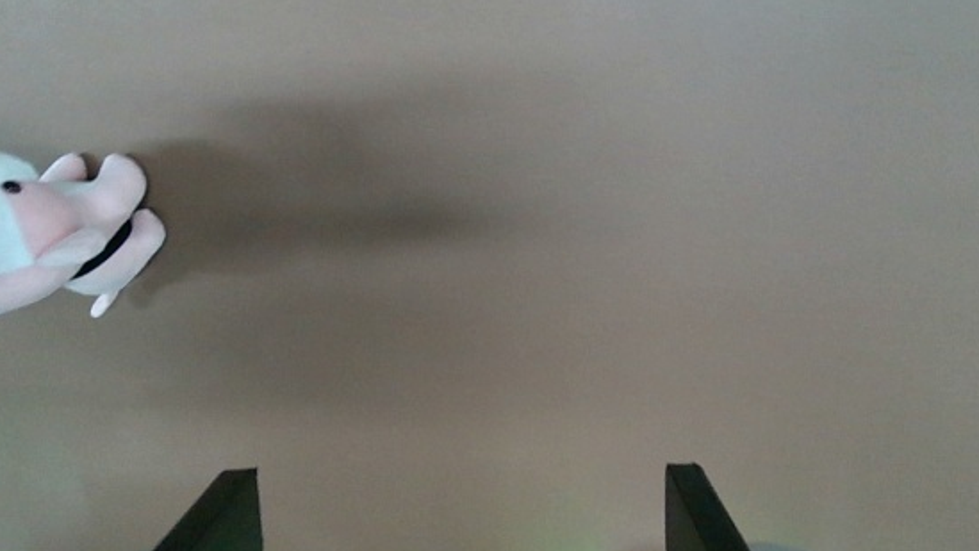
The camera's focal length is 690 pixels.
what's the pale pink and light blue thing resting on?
a plain greyish-brown surface

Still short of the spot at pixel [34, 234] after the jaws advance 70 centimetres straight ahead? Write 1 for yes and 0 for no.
0

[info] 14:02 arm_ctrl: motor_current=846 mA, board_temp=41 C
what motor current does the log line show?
the log line shows a motor current of 846 mA.

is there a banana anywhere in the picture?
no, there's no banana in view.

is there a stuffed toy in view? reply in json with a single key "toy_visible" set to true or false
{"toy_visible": true}

